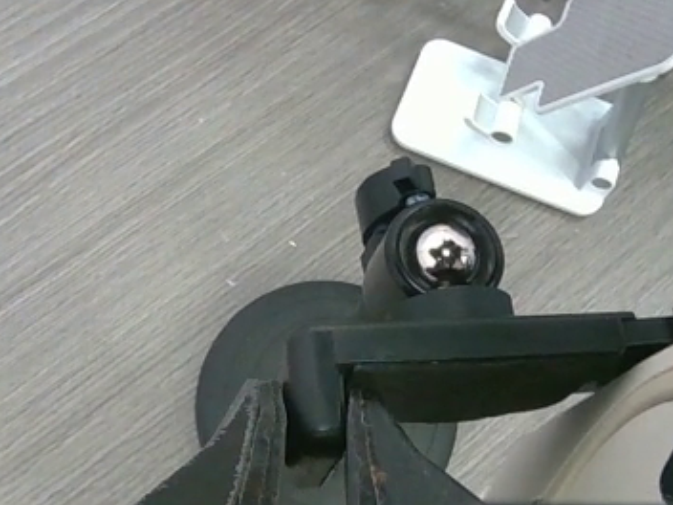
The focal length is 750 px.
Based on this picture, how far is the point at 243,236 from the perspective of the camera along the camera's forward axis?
1.158 feet

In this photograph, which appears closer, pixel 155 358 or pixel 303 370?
pixel 303 370

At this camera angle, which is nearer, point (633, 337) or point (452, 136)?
point (633, 337)

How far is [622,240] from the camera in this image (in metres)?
0.372

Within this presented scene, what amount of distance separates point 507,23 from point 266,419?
27.9 centimetres

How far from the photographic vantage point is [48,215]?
0.347 metres

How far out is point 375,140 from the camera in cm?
37.9

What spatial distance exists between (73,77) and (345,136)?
137 millimetres

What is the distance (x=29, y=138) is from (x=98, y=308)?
0.305 ft

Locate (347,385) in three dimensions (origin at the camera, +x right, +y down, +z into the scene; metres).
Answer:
(0.002, 0.025, 0.140)

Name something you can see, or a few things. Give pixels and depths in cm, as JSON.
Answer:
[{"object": "black phone stand", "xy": [427, 303], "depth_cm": 15.2}, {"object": "white stand", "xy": [557, 81], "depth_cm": 31.3}]

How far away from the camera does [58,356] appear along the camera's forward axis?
0.324 m

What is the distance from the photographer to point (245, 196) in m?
0.361

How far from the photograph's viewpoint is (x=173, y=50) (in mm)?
386

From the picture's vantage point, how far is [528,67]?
0.335 meters

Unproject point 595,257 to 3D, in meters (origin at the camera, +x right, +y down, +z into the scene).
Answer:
(0.126, 0.003, 0.367)

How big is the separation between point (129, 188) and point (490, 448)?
0.672ft

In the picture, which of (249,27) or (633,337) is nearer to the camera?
(633,337)
